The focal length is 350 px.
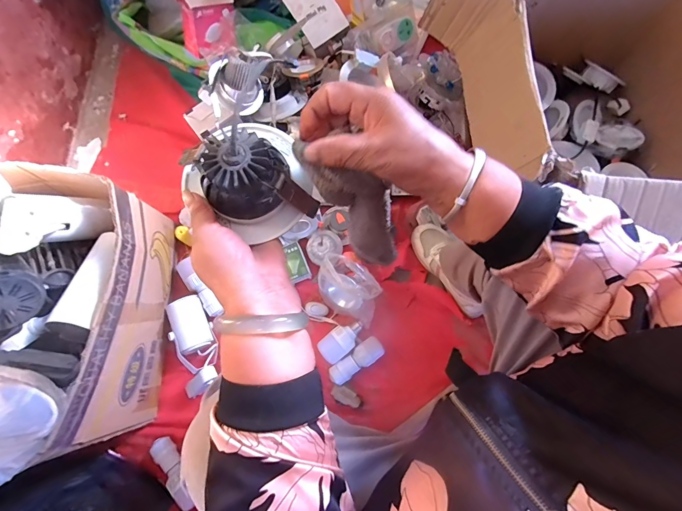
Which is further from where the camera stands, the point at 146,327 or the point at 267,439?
the point at 146,327

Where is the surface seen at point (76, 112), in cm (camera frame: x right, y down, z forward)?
(-67.4, -36.4, 87.9)

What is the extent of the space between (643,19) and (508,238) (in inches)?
31.94

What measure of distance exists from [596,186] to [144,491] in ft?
3.155

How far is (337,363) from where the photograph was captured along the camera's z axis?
2.434 feet

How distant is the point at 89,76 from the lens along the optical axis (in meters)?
0.915

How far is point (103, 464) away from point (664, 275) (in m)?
0.893

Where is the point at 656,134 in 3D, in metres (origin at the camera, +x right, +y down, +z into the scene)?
(0.685, -0.261, 0.749)

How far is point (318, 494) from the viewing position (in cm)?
25.3

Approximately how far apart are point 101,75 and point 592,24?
1222 millimetres

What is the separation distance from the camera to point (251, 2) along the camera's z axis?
937mm

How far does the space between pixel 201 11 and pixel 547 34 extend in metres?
0.796

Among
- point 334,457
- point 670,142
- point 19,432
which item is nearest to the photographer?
point 334,457

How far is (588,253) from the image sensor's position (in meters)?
0.271

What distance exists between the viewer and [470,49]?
26.81 inches

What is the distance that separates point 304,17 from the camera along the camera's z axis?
2.512 ft

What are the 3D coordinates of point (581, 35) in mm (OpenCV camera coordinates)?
(566, -517, 811)

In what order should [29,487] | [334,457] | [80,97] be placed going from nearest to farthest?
[334,457] → [29,487] → [80,97]

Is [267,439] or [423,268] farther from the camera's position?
[423,268]

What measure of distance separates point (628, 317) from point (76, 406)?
26.84 inches

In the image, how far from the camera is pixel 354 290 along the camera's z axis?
0.692 metres

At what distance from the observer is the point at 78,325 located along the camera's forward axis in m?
0.516

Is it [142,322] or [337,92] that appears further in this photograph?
[142,322]
